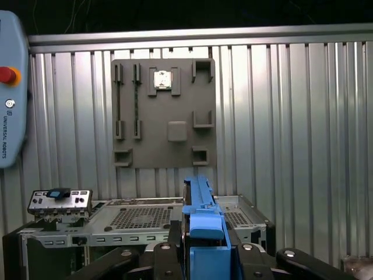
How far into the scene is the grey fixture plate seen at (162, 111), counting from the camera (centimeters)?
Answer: around 45.7 cm
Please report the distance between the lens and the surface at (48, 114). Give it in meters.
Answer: around 0.462 m
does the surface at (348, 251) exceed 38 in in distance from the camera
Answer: nope
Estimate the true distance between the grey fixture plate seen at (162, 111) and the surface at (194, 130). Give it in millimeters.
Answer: around 73 mm
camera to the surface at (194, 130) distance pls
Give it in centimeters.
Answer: around 46.1 cm
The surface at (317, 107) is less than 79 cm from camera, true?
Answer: yep
